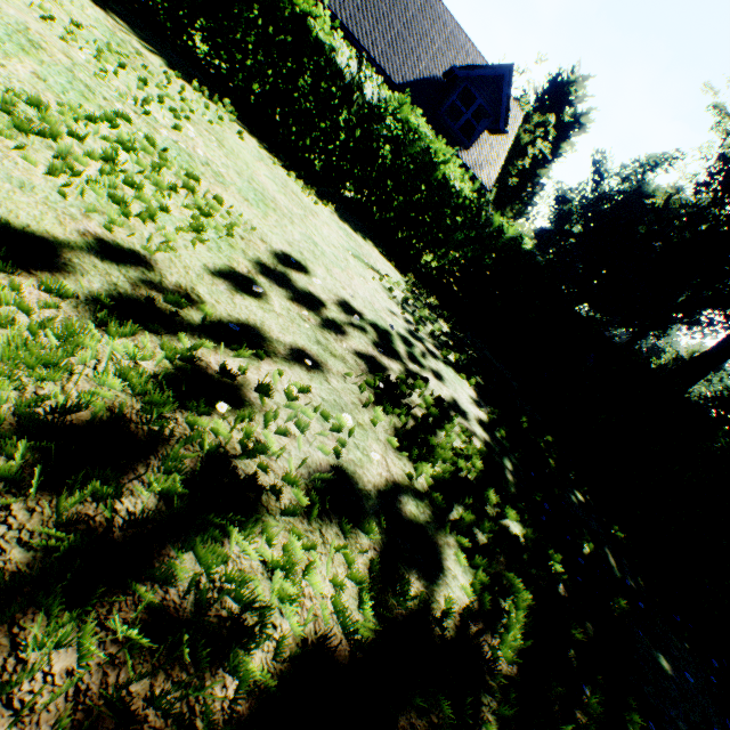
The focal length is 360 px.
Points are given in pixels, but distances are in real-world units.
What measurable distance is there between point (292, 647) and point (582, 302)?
68.8 m

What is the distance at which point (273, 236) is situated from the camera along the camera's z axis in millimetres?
3898

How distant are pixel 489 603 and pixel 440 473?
2.68ft

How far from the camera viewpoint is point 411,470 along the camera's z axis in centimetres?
256

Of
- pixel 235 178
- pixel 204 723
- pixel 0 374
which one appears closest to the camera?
pixel 204 723

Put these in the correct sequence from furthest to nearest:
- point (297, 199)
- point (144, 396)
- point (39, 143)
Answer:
point (297, 199) > point (39, 143) > point (144, 396)

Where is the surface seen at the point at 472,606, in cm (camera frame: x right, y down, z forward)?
(56, 126, 190)

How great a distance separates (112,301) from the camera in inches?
74.0

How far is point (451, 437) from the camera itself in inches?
134

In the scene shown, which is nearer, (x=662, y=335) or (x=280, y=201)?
(x=280, y=201)

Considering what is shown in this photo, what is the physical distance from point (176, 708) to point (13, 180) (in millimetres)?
2630

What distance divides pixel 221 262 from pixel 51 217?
3.40ft

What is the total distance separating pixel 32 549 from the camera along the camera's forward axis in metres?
1.04

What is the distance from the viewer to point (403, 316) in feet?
17.3

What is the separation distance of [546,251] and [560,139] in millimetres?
16322

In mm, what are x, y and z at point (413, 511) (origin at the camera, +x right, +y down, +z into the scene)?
(299, 905, 2254)

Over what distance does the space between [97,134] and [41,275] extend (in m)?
2.02

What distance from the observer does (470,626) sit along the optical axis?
1914 millimetres

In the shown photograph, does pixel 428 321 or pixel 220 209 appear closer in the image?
pixel 220 209

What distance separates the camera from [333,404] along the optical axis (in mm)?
2477

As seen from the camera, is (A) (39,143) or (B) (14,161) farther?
(A) (39,143)

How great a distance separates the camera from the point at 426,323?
19.7 feet

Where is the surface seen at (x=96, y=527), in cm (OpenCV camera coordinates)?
(-86, 52, 116)
